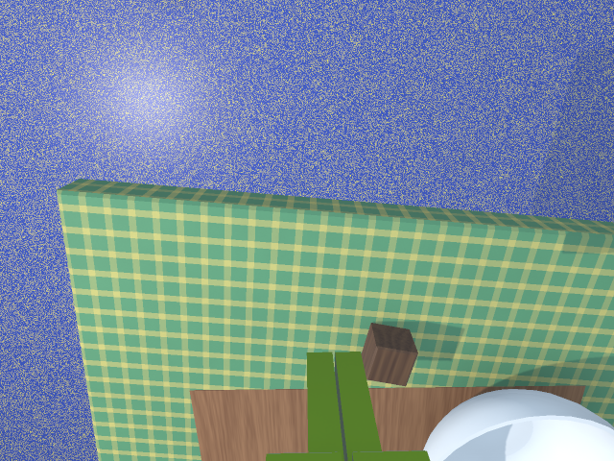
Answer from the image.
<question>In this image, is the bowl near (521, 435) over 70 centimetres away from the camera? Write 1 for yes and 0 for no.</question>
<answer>0</answer>
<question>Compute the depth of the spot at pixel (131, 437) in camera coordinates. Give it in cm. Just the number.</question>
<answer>30.5</answer>
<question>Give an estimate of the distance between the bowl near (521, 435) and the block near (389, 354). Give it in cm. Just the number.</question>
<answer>13.9</answer>
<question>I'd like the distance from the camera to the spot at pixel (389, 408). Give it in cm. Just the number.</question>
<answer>29.1</answer>
